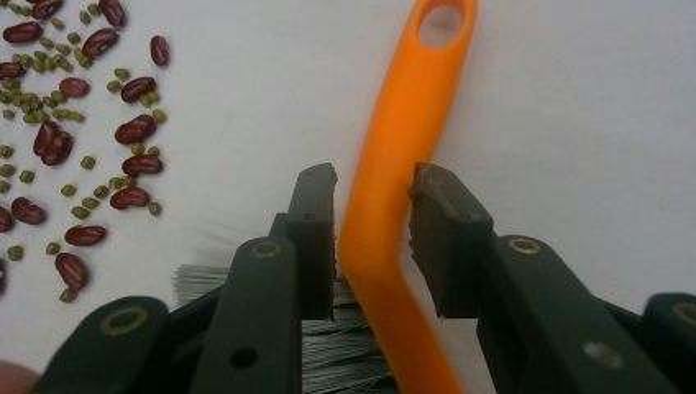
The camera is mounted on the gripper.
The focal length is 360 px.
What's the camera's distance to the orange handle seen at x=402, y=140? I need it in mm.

117 millimetres.

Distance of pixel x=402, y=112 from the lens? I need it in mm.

119 millimetres.

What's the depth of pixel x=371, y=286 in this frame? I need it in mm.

109 millimetres.

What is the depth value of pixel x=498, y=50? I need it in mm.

136 millimetres.

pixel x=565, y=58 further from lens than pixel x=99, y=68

No.

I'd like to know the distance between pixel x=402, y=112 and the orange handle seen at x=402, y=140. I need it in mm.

10 millimetres.

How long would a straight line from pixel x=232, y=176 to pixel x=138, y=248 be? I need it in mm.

46 millimetres.

